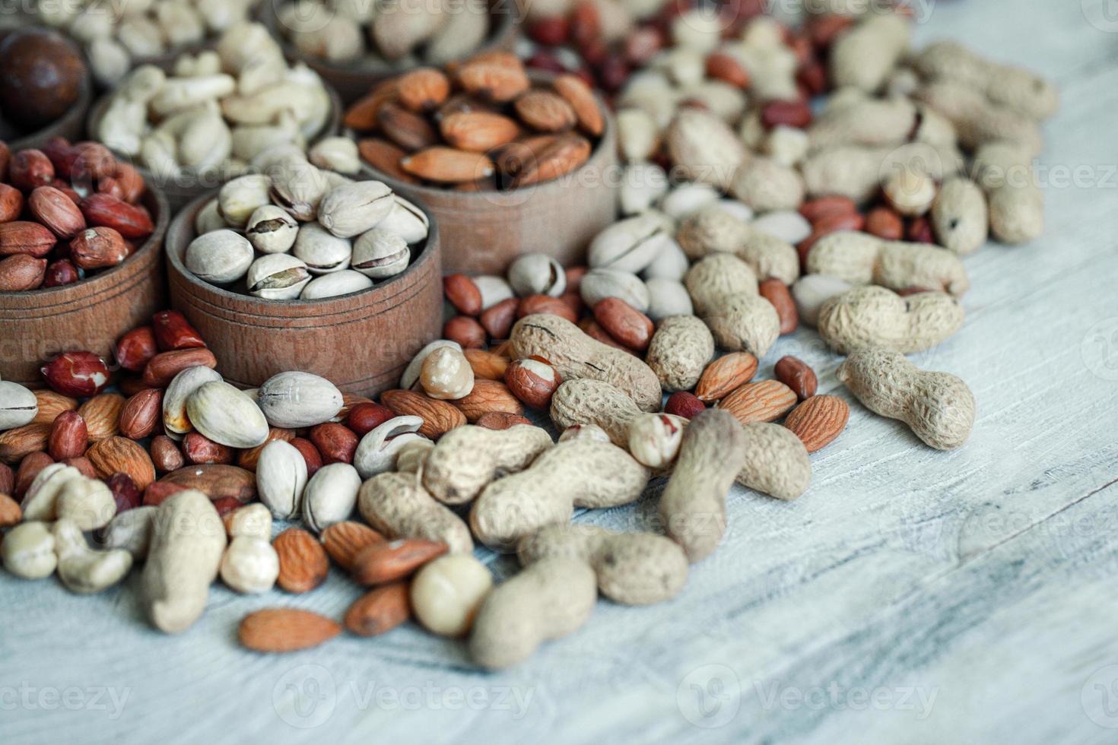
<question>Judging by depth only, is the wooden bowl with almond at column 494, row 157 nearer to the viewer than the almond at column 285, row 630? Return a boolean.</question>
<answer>False</answer>
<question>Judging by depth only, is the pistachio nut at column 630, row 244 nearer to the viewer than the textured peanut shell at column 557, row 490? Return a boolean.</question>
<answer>False</answer>
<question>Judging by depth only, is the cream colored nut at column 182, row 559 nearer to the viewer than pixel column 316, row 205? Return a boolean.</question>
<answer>True</answer>
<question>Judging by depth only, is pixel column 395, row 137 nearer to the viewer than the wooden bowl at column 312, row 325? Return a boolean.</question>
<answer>False</answer>
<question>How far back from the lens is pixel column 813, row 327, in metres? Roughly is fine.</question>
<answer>The depth is 0.39 metres.</answer>
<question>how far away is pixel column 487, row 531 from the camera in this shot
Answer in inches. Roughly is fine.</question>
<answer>The depth is 12 inches.</answer>
